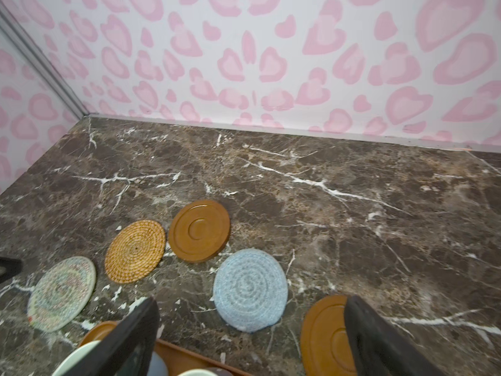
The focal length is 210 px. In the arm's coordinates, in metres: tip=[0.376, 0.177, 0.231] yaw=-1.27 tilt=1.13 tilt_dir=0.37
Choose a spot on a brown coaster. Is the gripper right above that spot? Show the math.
Brown coaster: pixel (326, 335)
Where the gripper would land: (274, 343)
Offset right in the image ≈ 0.064 m
Offset up in the image ≈ 0.005 m
Image right, in the arm's axes = (cos(yaw), sin(yaw)) = (cos(-1.27), sin(-1.27)) = (0.296, -0.955)
Image up, in the arm's axes = (-sin(yaw), cos(yaw)) = (0.955, 0.296)
Move = offset right · image right + offset up · image up = 0.064 · (0.296, -0.955) + 0.005 · (0.955, 0.296) = (0.024, -0.060) m
Target = tip + move = (0.376, 0.177) + (0.024, -0.060) = (0.400, 0.117) m
Distance to move = √(0.024² + (-0.060)²) = 0.065 m
Lined up (within 0.02 m)? 0.065 ≥ 0.02, so no
